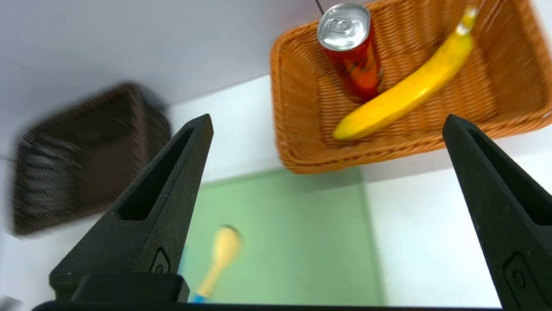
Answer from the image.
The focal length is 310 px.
the can span across: 0.051 metres
the basket seen at (x=88, y=149) z distance from camera: 0.623 metres
measured depth of the can: 0.312 metres
the banana distance from viewpoint: 0.384 metres
